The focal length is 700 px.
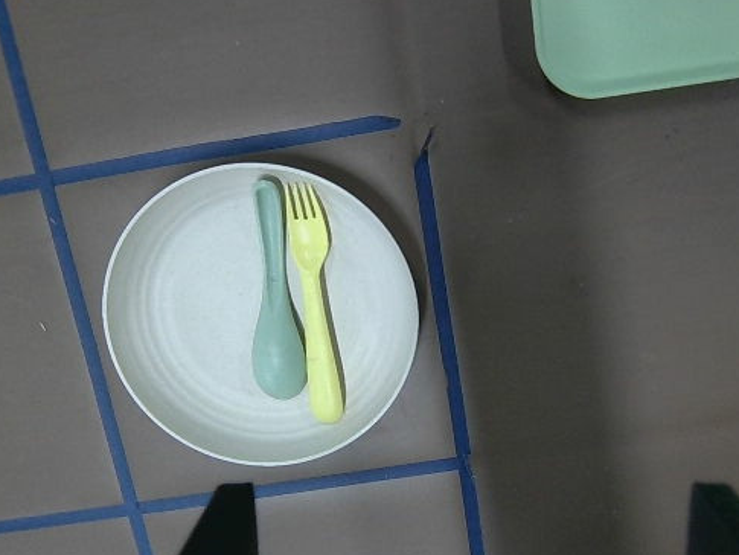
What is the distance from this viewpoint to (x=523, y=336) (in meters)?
0.470

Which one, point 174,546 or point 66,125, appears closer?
point 66,125

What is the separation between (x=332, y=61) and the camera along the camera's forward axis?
1.430ft

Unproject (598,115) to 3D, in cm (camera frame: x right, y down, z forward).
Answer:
(14.3, -10.2, 43.4)

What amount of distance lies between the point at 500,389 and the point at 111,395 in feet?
0.878

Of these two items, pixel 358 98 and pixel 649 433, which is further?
pixel 649 433

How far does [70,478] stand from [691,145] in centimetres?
47.7

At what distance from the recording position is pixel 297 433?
19.28 inches

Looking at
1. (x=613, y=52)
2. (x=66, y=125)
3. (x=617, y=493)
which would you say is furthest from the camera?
(x=617, y=493)

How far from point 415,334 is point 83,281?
224 mm

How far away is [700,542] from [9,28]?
1.524 ft

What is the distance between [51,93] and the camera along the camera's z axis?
449 mm

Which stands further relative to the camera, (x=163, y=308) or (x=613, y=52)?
(x=163, y=308)

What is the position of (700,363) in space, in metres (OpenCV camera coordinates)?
(0.223, 0.058, 0.467)

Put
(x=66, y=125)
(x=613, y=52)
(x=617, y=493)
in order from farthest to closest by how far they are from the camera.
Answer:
(x=617, y=493) > (x=66, y=125) > (x=613, y=52)

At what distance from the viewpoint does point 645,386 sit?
473 millimetres

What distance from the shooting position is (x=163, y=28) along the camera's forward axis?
0.436 meters

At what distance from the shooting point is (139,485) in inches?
20.08

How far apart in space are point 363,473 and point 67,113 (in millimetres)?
308

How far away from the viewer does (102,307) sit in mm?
453

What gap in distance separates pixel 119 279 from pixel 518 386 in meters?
0.272

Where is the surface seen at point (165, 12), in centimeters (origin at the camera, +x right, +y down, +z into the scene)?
(-12.4, -16.1, 43.4)

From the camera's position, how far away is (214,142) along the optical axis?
0.452m
